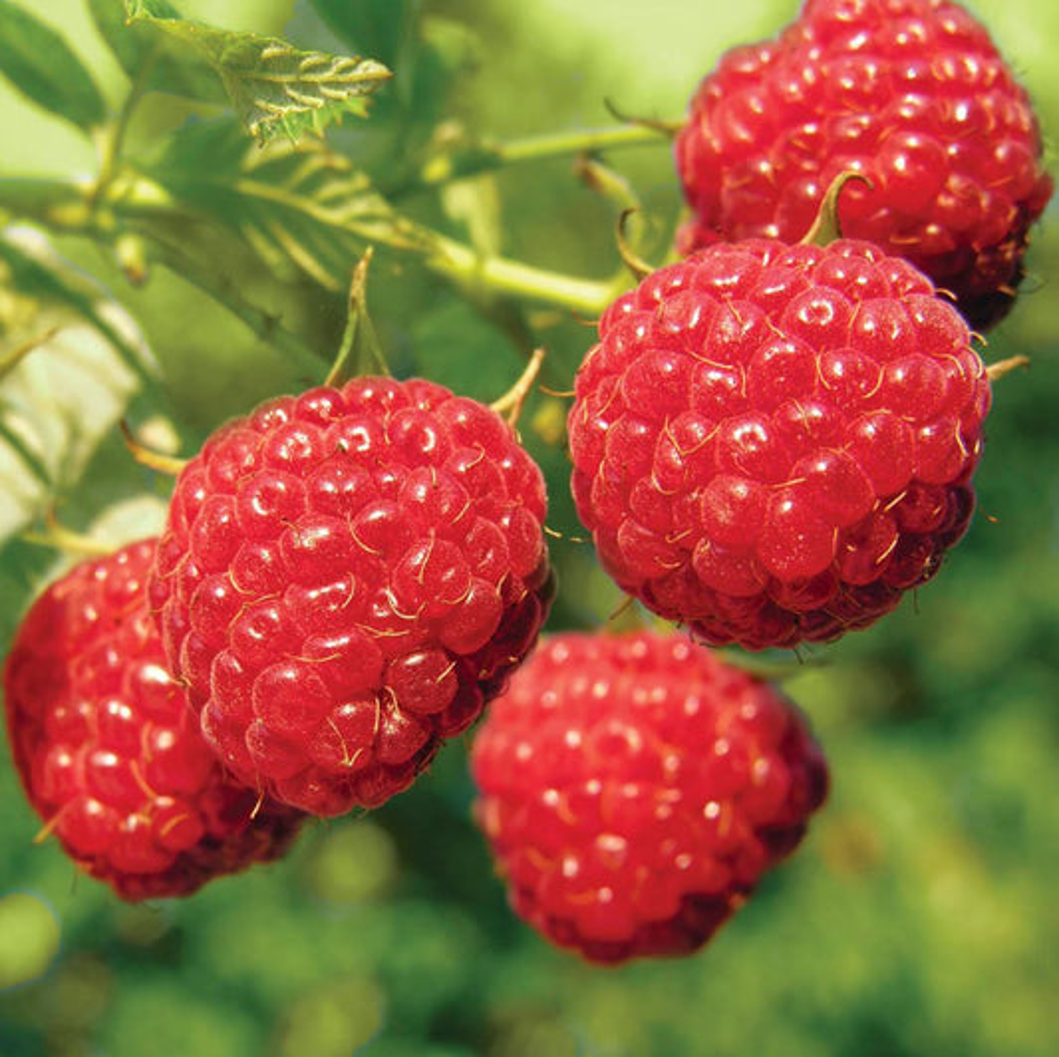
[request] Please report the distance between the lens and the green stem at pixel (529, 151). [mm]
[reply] About 124 mm
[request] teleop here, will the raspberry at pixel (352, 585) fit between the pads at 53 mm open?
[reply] Yes
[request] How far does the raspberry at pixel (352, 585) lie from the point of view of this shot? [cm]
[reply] About 9.3 cm
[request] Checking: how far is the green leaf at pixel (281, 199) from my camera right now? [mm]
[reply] About 118 mm
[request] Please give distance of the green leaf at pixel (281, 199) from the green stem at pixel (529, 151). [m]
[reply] About 0.017 m
